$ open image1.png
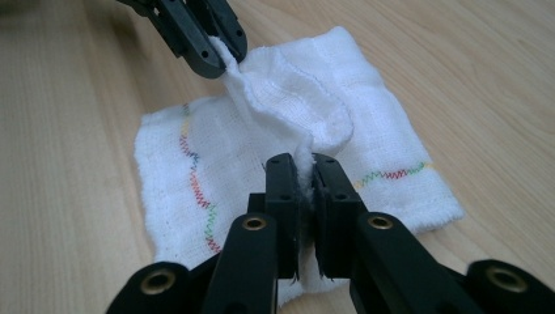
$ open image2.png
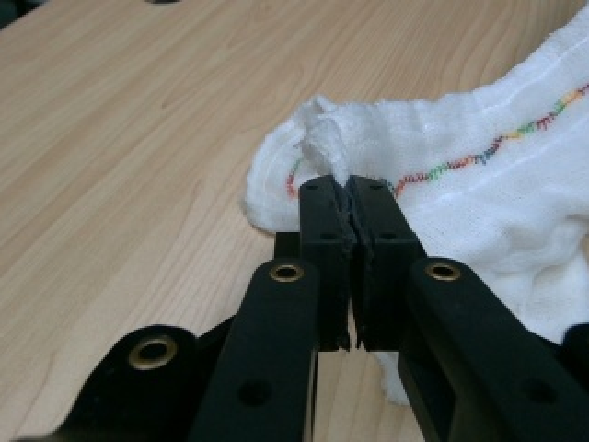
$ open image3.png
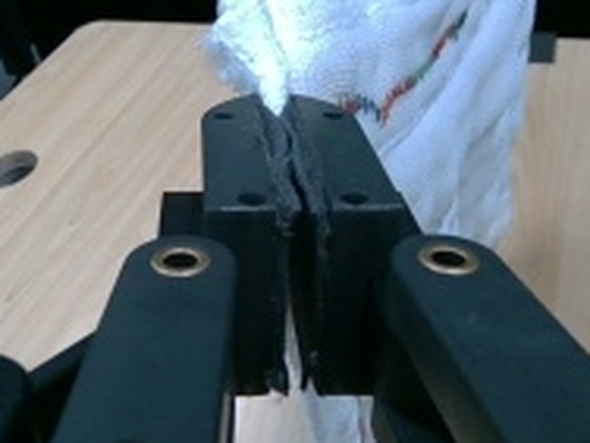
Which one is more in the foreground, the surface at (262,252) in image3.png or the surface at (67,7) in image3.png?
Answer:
surface at (262,252) in image3.png
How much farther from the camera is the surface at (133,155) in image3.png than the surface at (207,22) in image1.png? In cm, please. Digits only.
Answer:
41.6
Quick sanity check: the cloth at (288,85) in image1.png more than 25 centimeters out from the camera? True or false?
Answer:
False.
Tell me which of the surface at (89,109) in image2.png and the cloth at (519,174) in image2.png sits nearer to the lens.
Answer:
cloth at (519,174) in image2.png
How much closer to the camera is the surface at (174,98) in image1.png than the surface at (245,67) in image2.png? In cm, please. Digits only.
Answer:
9.9
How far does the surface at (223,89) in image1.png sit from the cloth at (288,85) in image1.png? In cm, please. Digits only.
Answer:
8.7
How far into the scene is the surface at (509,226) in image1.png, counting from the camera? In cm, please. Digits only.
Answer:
16.1
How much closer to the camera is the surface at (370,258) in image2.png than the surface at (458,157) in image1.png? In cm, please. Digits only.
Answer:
10.0
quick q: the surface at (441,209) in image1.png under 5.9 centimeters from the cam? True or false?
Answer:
False.
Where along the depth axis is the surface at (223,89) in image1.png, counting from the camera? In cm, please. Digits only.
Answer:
20.2
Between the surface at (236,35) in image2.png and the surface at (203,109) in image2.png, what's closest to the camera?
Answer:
surface at (203,109) in image2.png
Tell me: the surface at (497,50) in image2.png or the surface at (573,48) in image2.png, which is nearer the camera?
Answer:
surface at (573,48) in image2.png
